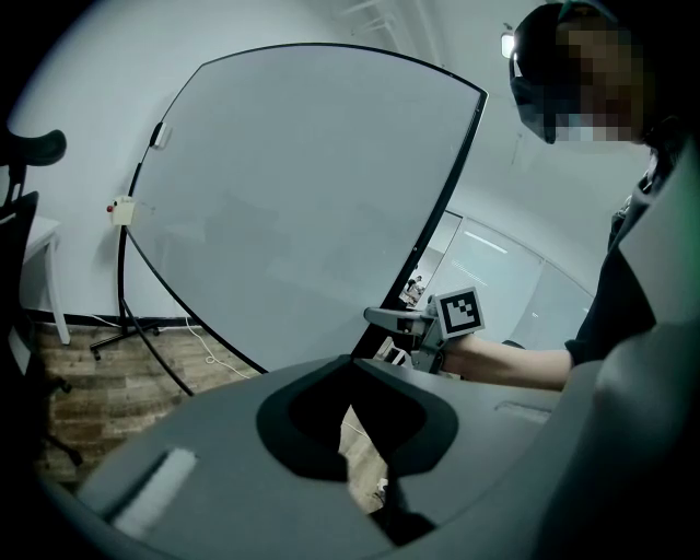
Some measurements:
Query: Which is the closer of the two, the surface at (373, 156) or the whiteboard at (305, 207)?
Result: The whiteboard at (305, 207).
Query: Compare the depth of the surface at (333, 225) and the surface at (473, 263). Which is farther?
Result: The surface at (473, 263).
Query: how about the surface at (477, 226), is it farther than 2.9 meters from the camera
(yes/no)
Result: No.
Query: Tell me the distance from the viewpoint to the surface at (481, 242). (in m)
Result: Approximately 1.91 meters.
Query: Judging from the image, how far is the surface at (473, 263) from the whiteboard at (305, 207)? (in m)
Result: Approximately 2.47 meters.
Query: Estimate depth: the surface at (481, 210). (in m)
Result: Approximately 1.92 meters.
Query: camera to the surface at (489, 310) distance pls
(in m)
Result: Approximately 1.78 meters.
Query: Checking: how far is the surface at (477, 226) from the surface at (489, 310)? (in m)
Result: Approximately 1.16 meters.
